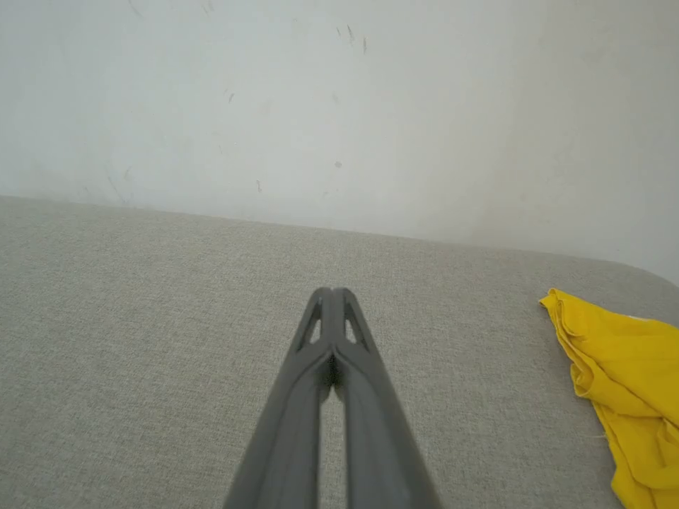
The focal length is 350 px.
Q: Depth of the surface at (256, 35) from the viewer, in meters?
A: 0.428
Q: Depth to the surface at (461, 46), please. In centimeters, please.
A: 40.6
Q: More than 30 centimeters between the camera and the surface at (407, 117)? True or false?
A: true
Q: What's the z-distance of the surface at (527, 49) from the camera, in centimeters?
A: 39.8
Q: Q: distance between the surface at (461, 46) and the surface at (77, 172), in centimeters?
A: 62.7
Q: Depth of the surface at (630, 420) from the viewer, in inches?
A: 8.5
